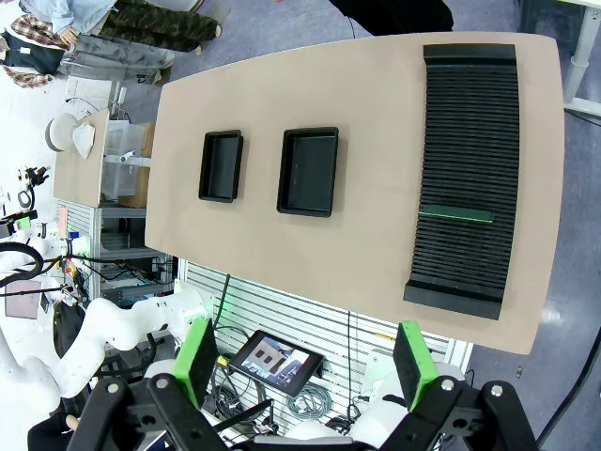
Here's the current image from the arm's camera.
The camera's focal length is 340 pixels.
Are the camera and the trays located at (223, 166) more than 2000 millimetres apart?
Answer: no
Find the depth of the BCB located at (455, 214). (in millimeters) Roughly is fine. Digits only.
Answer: 541
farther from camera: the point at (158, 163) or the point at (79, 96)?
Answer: point at (79, 96)
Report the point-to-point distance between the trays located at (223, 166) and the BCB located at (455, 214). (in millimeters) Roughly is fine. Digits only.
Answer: 618
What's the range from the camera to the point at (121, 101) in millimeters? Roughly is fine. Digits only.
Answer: 2984
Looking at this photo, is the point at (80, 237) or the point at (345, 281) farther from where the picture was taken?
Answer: point at (80, 237)
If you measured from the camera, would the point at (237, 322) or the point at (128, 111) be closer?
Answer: point at (237, 322)
